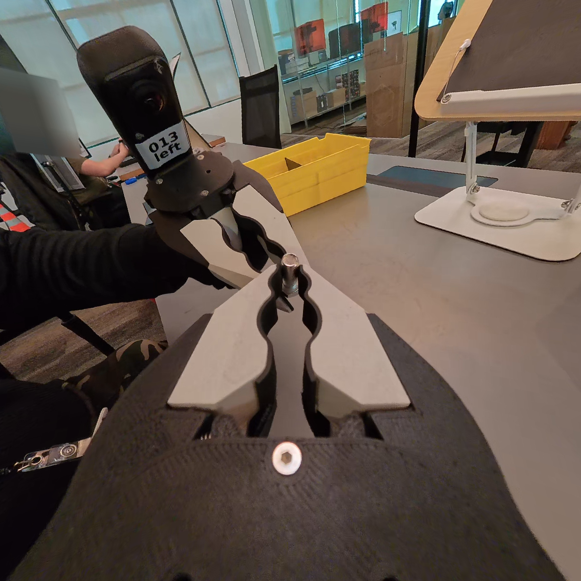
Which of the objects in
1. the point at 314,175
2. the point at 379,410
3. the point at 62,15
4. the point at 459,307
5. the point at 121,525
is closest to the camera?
the point at 121,525

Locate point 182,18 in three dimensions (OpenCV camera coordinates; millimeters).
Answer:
(-1664, -4174, 3738)

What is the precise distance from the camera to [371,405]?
0.208ft

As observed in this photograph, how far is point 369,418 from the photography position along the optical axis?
0.202ft

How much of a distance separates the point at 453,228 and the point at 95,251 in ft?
1.739

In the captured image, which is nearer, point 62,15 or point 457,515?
point 457,515

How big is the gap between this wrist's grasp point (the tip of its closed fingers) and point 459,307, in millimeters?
257

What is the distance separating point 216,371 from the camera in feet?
0.235

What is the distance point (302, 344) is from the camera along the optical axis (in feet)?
1.029

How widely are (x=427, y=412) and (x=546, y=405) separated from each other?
9.63 inches

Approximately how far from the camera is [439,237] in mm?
408

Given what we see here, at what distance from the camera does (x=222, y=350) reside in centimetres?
7.9

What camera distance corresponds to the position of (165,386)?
0.067m

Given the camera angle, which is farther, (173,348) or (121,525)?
(173,348)

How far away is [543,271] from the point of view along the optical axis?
0.309 meters

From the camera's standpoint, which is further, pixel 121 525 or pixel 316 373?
pixel 316 373

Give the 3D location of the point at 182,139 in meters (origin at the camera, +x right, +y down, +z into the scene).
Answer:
(-0.085, -0.120, 0.193)

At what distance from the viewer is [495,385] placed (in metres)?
0.228

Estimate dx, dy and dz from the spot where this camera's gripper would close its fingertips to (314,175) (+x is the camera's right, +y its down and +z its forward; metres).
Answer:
(0.053, -0.243, 0.397)

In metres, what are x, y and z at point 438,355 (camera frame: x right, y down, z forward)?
(0.159, 0.069, 0.262)

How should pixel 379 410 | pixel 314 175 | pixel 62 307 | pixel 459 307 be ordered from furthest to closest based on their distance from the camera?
pixel 314 175
pixel 62 307
pixel 459 307
pixel 379 410

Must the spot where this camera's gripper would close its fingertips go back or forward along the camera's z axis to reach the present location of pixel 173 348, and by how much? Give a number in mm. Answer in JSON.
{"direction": "back", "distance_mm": 73}

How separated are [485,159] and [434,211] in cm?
204.7

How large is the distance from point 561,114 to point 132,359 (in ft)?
2.051

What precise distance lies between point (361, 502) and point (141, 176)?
6.202 ft

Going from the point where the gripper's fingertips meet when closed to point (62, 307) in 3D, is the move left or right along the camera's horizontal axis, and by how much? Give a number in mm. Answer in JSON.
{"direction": "left", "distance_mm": 316}

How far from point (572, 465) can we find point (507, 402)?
49mm
